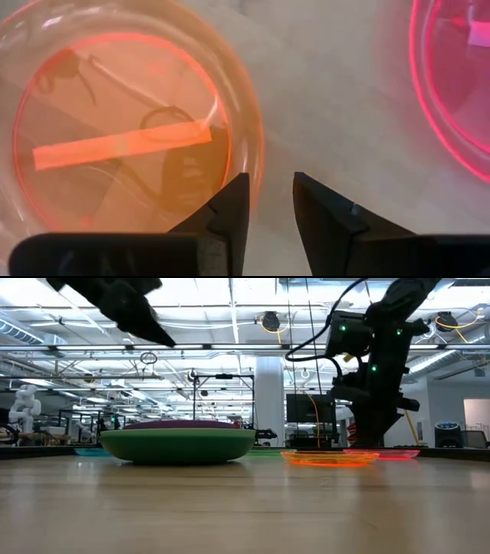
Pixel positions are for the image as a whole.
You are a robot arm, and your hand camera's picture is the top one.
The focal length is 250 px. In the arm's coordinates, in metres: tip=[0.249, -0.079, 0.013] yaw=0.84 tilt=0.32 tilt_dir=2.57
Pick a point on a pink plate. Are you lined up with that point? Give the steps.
Pink plate: at (451, 100)
Where the gripper would land: (267, 173)
Error right in the picture: about 0.096 m
Error up in the picture: about 0.039 m
Picture right, in the arm's axes = (cos(yaw), sin(yaw)) = (cos(0.84), sin(0.84)) = (0.667, 0.745)
Picture up, in the arm's axes = (-sin(yaw), cos(yaw)) = (-0.745, 0.667)
Move = error right * picture right + error up * picture up = 0.096 * (0.667, 0.745) + 0.039 * (-0.745, 0.667) = (0.035, 0.098) m
Target = tip + move = (0.249, -0.079) + (0.035, 0.098) = (0.284, 0.019) m
Distance to move = sqrt(0.035^2 + 0.098^2) = 0.104 m
Lined up (within 0.02 m)? 0.104 >= 0.02, so no
